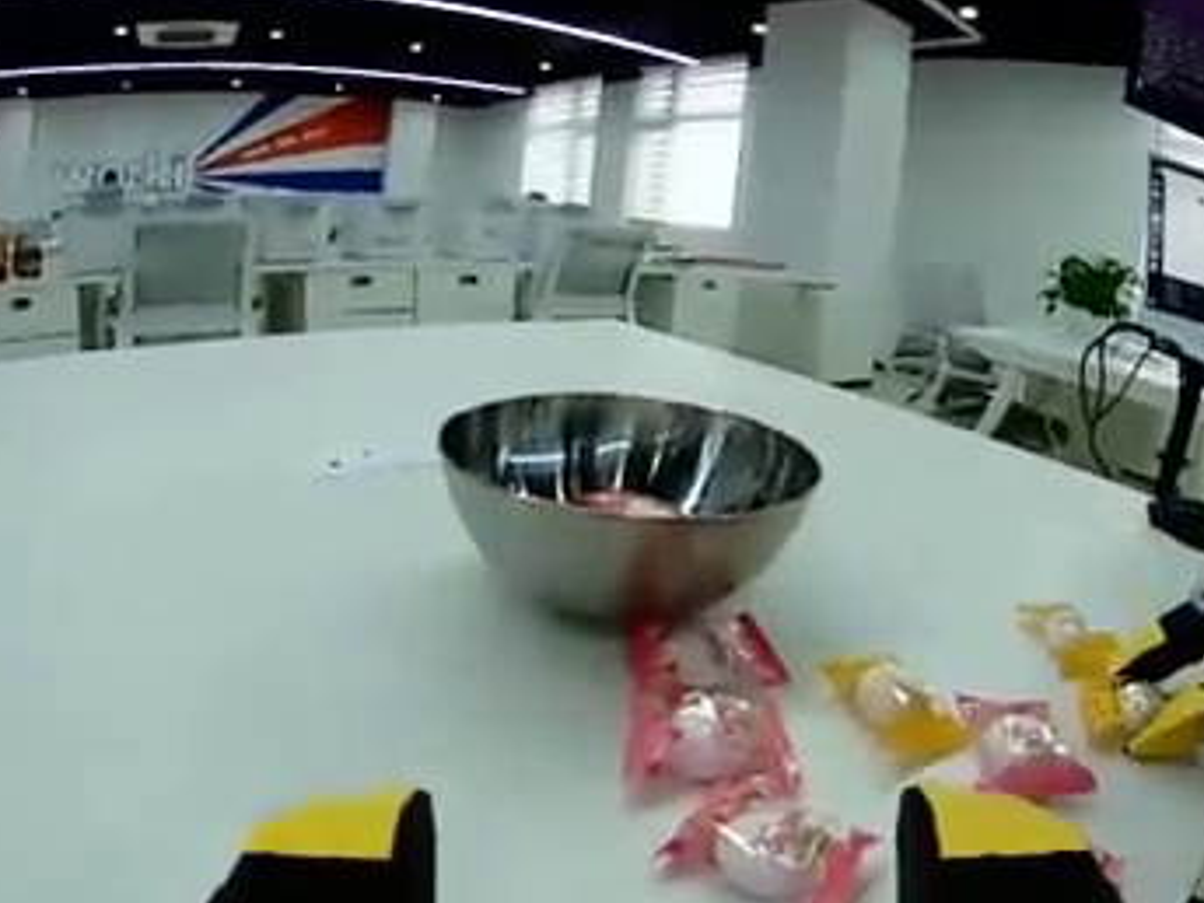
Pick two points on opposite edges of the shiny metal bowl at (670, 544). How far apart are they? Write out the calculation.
True span ≈ 15.7 cm
Edge pixels: (456, 507), (803, 507)
Span in pixels = 803 − 456 = 347 px
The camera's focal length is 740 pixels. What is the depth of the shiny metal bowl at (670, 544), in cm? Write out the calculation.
Distance = focal length × true span / span in pixels = 740 × 15.7 / 347 = 33.5 cm
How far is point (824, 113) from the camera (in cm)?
409.4
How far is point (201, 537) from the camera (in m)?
0.40
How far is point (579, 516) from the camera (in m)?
0.30
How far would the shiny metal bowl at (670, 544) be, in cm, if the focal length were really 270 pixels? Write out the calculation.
Distance = focal length × true span / span in pixels = 270 × 15.7 / 347 = 12.2 cm
